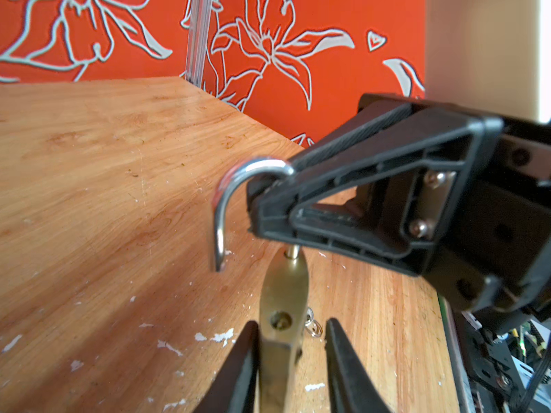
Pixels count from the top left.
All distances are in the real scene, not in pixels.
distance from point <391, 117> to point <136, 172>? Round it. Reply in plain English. About 33 centimeters apart.
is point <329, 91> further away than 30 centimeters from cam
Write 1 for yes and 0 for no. 1
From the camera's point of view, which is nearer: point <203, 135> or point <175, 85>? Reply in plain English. It looks like point <203, 135> is nearer.
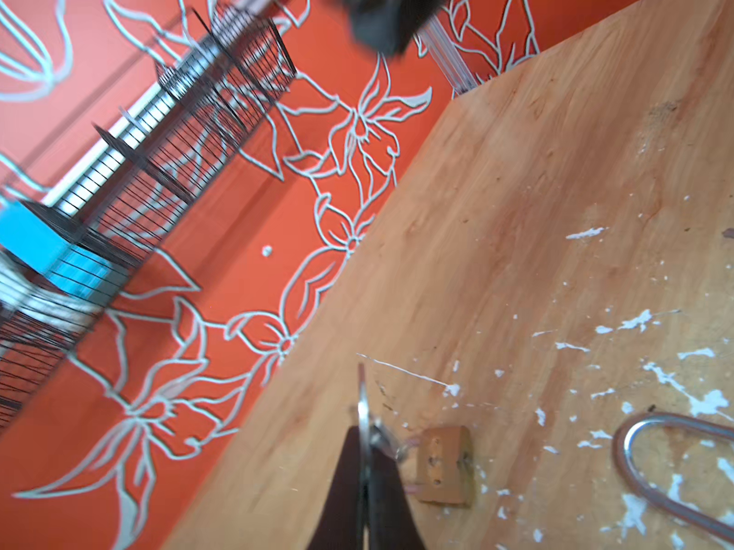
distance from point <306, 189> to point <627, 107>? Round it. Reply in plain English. About 48 centimeters apart.
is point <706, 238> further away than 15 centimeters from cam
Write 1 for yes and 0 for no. 1
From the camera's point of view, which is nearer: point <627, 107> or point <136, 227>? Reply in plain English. It looks like point <627, 107> is nearer.
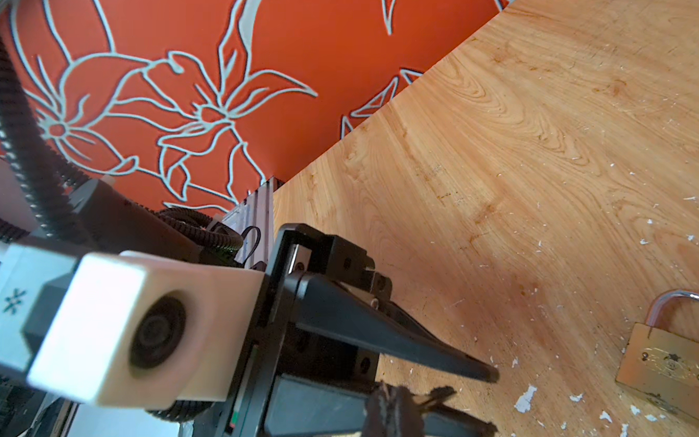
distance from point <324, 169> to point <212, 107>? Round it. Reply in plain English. About 22 centimeters apart.
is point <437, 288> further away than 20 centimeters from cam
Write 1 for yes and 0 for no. 1
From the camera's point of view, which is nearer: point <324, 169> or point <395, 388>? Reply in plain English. It looks like point <395, 388> is nearer.
